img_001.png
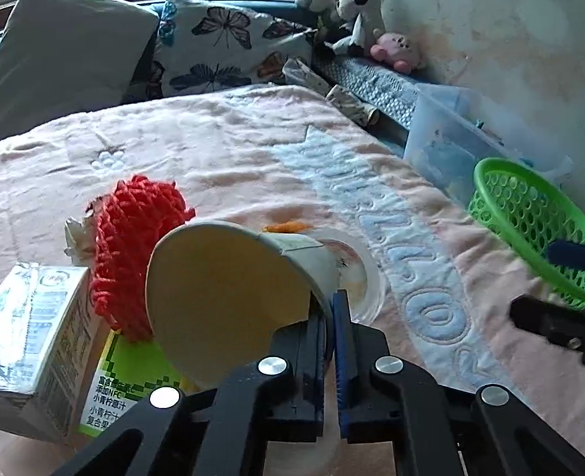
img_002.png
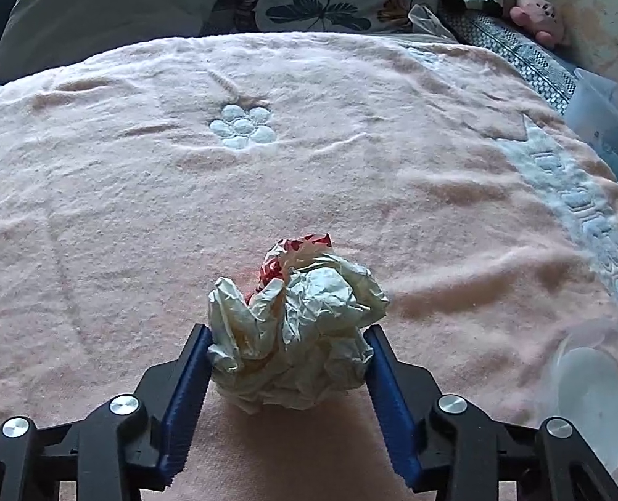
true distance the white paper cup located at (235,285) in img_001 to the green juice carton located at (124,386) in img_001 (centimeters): 7.6
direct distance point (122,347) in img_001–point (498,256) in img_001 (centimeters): 32.7
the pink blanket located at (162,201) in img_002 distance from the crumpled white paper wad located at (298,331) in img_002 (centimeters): 10.9
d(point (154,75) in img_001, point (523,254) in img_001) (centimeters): 107.6
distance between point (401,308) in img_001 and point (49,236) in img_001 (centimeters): 29.7
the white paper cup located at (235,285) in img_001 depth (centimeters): 14.9
